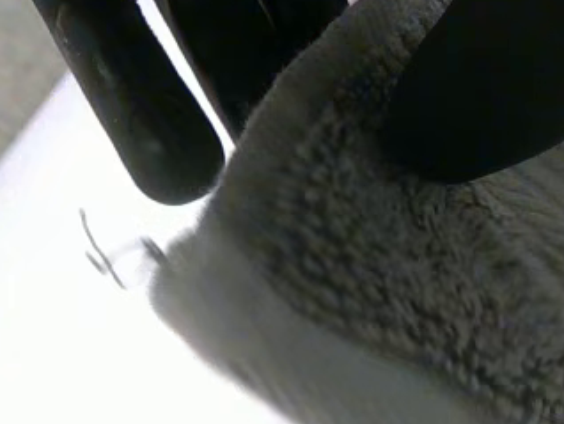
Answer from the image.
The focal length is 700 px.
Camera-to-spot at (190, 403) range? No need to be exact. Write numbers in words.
Thirty centimetres
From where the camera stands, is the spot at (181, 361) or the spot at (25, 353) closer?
The spot at (181, 361)
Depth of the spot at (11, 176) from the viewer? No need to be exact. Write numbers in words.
Sixty-one centimetres
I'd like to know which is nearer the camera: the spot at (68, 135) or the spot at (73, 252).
The spot at (73, 252)
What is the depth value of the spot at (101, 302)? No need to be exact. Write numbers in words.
Forty centimetres
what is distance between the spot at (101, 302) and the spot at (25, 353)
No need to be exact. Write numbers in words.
Seven centimetres
